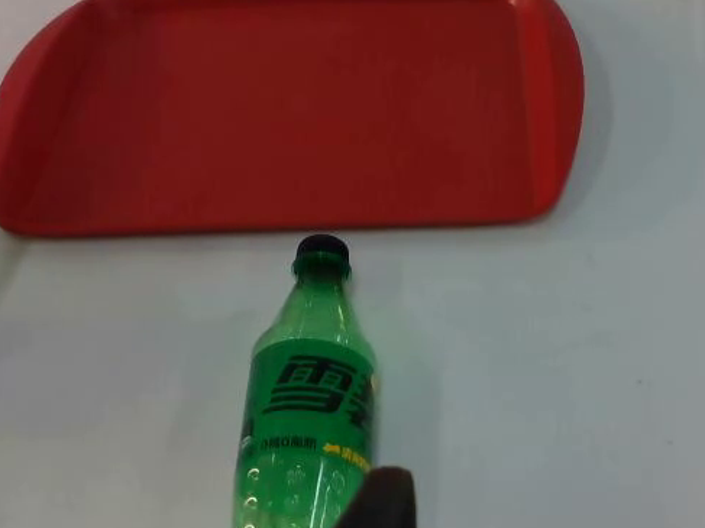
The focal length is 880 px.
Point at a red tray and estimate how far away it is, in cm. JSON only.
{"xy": [345, 101], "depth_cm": 61.5}
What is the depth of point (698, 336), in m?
0.473
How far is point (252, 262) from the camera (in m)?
0.524
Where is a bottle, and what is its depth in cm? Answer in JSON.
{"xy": [306, 437], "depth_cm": 37.6}
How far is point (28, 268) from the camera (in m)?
0.529
